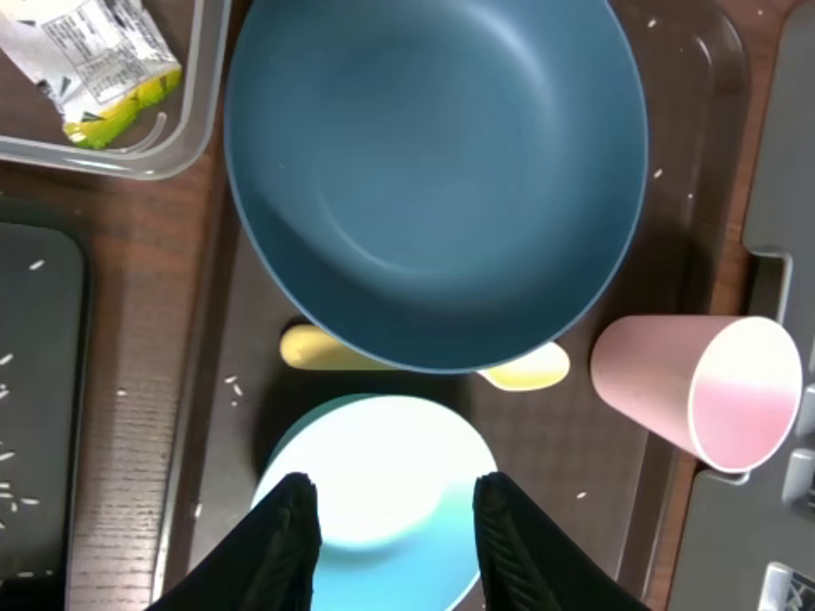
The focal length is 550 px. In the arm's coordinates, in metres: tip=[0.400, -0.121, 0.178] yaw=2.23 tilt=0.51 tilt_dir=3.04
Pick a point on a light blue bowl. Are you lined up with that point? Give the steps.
Light blue bowl: pixel (393, 457)
Where the gripper would land: (252, 341)
Gap right in the image ≈ 0.069 m
Gap up in the image ≈ -0.062 m
Image right, in the arm's axes = (cos(yaw), sin(yaw)) = (cos(2.23), sin(2.23)) = (-0.612, 0.790)
Image up, in the arm's axes = (-sin(yaw), cos(yaw)) = (-0.790, -0.612)
Move = gap right × image right + gap up × image up = 0.069 × (-0.612, 0.790) + (-0.062) × (-0.790, -0.612) = (0.007, 0.092) m
Target = tip + move = (0.400, -0.121) + (0.007, 0.092) = (0.407, -0.029) m
Length of the move = √(0.007² + 0.092²) = 0.092 m
Lined up (within 0.02 m)? 0.092 ≥ 0.02, so no
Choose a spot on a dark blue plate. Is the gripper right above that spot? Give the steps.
Dark blue plate: pixel (438, 117)
Where the gripper would land: (252, 341)
Gap right in the image ≈ 0.095 m
Gap up in the image ≈ 0.113 m
Image right, in the arm's axes = (cos(yaw), sin(yaw)) = (cos(2.23), sin(2.23)) = (-0.612, 0.790)
Image up, in the arm's axes = (-sin(yaw), cos(yaw)) = (-0.790, -0.612)
Move = gap right × image right + gap up × image up = 0.095 × (-0.612, 0.790) + 0.113 × (-0.790, -0.612) = (-0.147, 0.006) m
Target = tip + move = (0.400, -0.121) + (-0.147, 0.006) = (0.253, -0.115) m
Length of the move = √((-0.147)² + 0.006²) = 0.147 m
Lined up (within 0.02 m)? 0.147 ≥ 0.02, so no
